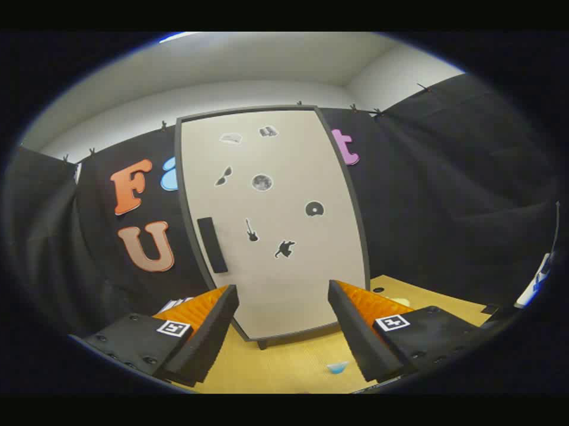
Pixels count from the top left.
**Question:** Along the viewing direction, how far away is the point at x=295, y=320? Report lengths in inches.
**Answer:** 17.9 in

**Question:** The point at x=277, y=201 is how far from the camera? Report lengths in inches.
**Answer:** 17.2 in

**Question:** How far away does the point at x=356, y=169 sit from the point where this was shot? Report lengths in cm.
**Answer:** 108.1 cm

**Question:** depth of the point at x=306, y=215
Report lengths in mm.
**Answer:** 447 mm

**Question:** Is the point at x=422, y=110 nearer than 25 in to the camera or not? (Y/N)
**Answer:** N

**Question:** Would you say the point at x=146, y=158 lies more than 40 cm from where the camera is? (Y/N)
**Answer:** Y

